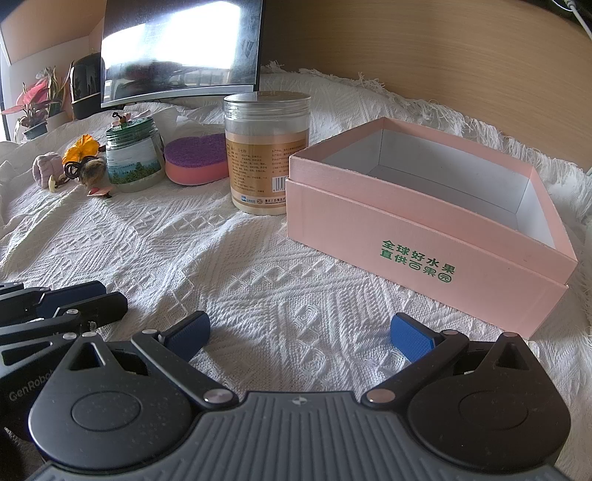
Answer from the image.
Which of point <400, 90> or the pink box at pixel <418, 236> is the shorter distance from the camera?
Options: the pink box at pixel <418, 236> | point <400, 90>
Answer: the pink box at pixel <418, 236>
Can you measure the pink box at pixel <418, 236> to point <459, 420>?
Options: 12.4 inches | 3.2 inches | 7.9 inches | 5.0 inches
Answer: 5.0 inches
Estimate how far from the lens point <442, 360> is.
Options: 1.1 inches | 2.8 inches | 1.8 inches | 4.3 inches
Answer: 2.8 inches
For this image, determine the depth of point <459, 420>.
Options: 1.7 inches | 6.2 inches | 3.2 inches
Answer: 1.7 inches
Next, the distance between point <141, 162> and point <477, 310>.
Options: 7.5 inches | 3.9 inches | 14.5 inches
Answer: 14.5 inches
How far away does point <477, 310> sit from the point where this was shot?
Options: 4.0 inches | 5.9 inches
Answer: 5.9 inches
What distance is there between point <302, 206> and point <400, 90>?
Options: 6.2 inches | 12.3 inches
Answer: 12.3 inches
